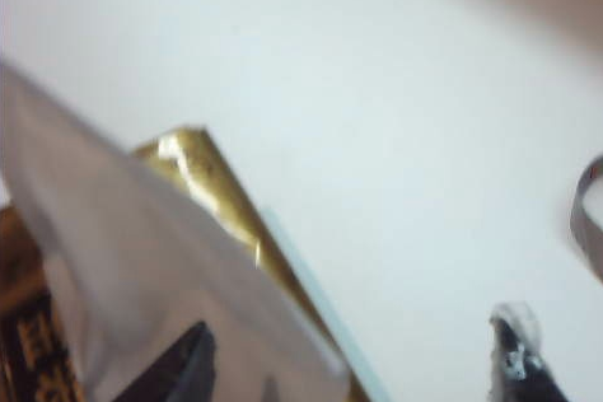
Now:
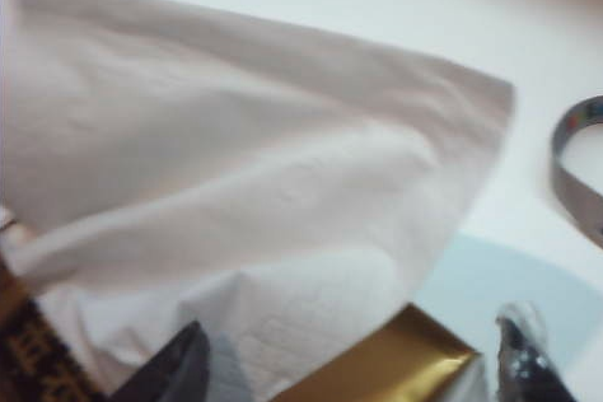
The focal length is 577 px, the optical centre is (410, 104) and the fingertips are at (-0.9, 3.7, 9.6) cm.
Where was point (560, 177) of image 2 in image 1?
[582, 221]
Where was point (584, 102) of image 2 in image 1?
out of view
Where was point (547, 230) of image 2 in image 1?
[563, 271]
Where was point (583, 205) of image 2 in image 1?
[600, 251]
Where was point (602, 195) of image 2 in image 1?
out of view
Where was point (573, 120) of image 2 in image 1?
[595, 169]
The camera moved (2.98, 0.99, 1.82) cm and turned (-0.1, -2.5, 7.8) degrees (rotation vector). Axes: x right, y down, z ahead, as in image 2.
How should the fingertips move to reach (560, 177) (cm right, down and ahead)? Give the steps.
Match in image 1: (582, 221)
Lens distortion: small
Without the rotation = (582, 221) rotated by (0.1, 2.5, -7.8) degrees = (624, 195)
Parallax in x = 624 - 560 = 64 px
Pixels from centre = 624 - 410 = 214 px
Depth = (focal length × move right - pixels from centre × move ahead) / parallax = (577 × 2.98 - 214 × 1.82) / 64 = (1719.46 - 389.48) / 64 = 1329.98 / 64 = 20.8 cm
Right of the camera = (x - centre x) × depth / focal length = (560 - 410) × 20.8 / 577 = 5.4 cm
Down from the camera = (y - centre y) × depth / focal length = (177 - 104) × 20.8 / 577 = 2.6 cm
Offset = (right, down, depth) - fingertips = (5.4, 2.6, 20.8) - (-0.9, 3.7, 9.6) = (6.3, -1.1, 11.2) cm
Between the fingers? no
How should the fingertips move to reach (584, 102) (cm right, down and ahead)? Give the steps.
Match in image 1: out of view, so can't triangulate
Depth by eye ≈ 23.3 cm
Right of the camera = (x - centre x) × depth / focal length = (584 - 410) × 23.3 / 577 = 7.0 cm
Down from the camera = (y - centre y) × depth / focal length = (102 - 104) × 23.3 / 577 = -0.1 cm
Offset = (right, down, depth) - fingertips = (7.0, -0.1, 23.3) - (-0.9, 3.7, 9.6) = (7.9, -3.8, 13.7) cm
Between the fingers? no
